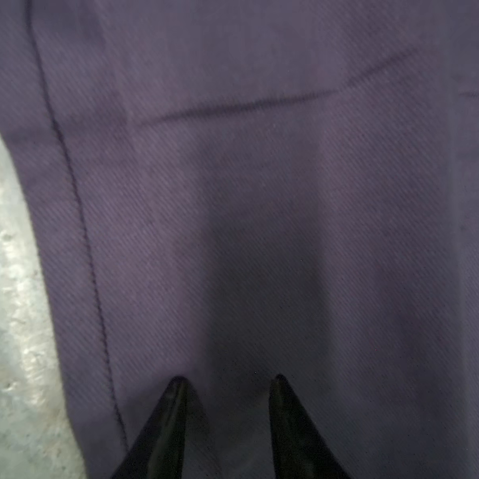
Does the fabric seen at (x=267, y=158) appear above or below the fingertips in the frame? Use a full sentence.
In the frame, the fabric seen at (x=267, y=158) is above the fingertips.
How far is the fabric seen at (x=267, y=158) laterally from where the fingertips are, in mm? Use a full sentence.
The side-to-side move that centers the gripper on the fabric seen at (x=267, y=158) is 15mm right.
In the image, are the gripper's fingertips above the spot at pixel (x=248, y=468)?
Yes.
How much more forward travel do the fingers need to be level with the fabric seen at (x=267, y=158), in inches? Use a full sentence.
Looking down the gripper's axis, the fingertips are behind the fabric seen at (x=267, y=158) by 1in.
